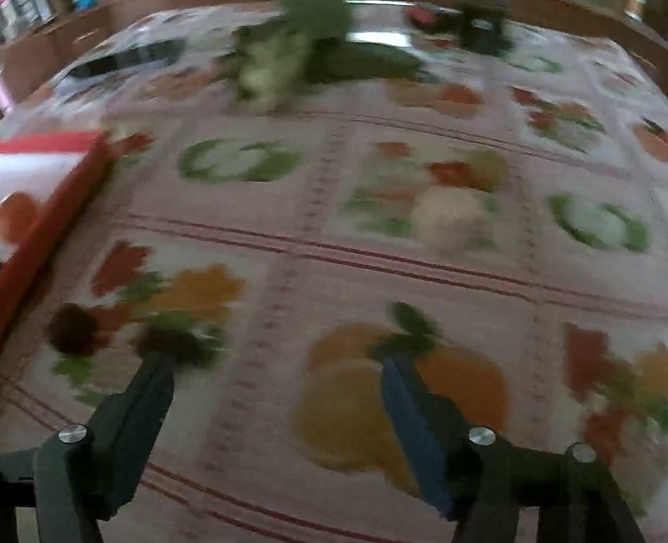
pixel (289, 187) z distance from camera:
21.0 centimeters
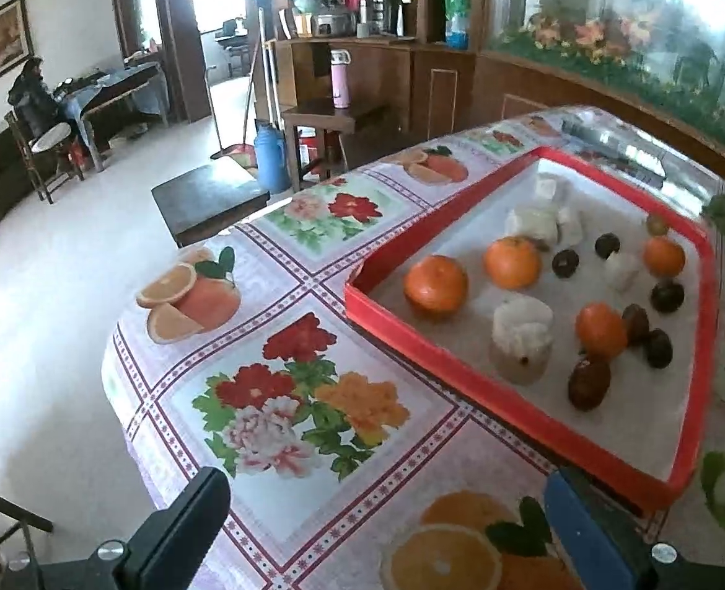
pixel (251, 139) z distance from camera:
220.0 centimeters
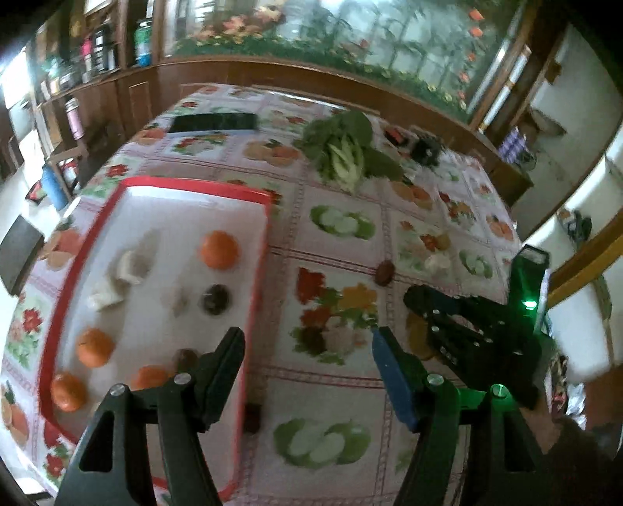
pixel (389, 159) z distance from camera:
39.9 centimeters
